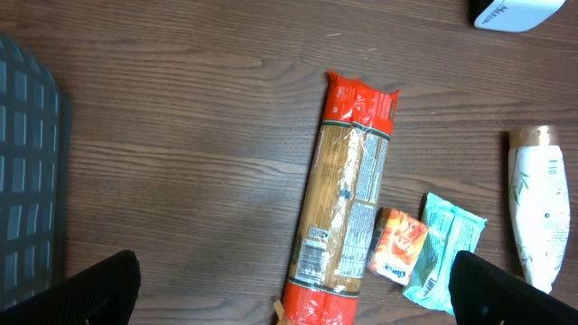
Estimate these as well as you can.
- Tell me whether the hand should shift up or down, as the wrist camera sees it, to point at the grey grid near 29,89.
- Up.
- Are my finger tips less than 0.5 m off from the packet near 456,226?
- Yes.
- Left or right: where is the barcode near 310,265 relative to the jaws?
- Right.
